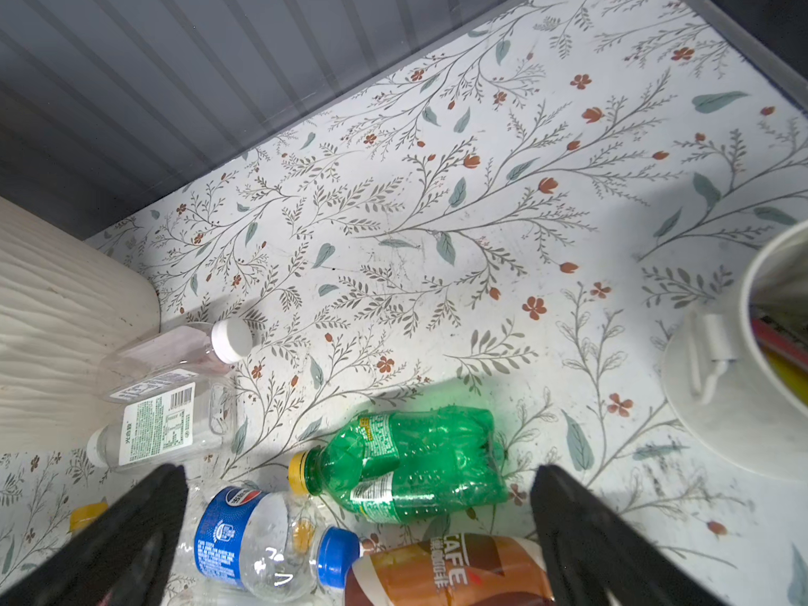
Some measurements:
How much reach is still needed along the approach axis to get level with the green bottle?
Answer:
Along the tool axis, the green bottle sits beyond the tool tip by 9.6 centimeters.
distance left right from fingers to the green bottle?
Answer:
Laterally, the green bottle lies away from the gripper tips by 2.9 centimeters right.
